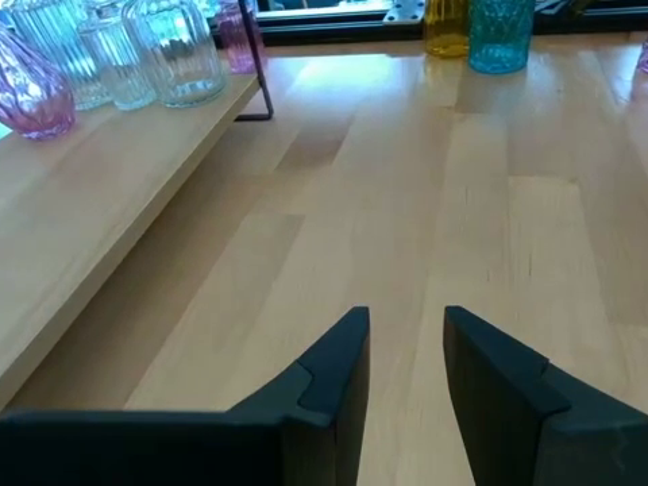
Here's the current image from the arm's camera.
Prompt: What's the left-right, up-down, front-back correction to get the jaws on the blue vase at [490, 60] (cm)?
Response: 11.9 centimeters right / 8.4 centimeters up / 39.3 centimeters forward.

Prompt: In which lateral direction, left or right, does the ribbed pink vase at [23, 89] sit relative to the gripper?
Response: Left.

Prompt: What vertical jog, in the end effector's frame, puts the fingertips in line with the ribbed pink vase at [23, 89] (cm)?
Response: 5.6 centimeters up.

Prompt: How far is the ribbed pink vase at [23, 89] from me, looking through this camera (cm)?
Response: Approximately 32.6 centimeters.

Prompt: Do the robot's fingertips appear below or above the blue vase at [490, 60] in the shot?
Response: Below.

